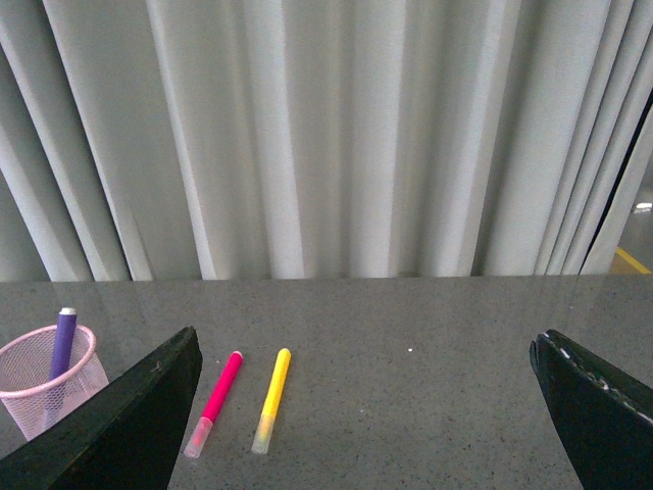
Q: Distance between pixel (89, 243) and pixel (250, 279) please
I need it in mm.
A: 264 mm
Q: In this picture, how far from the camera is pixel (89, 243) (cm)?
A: 62.8 cm
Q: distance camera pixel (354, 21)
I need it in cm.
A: 52.0 cm
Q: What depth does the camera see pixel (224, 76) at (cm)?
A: 55.9 cm
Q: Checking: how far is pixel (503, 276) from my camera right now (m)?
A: 0.660 m
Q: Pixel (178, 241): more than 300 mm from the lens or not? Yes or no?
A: yes
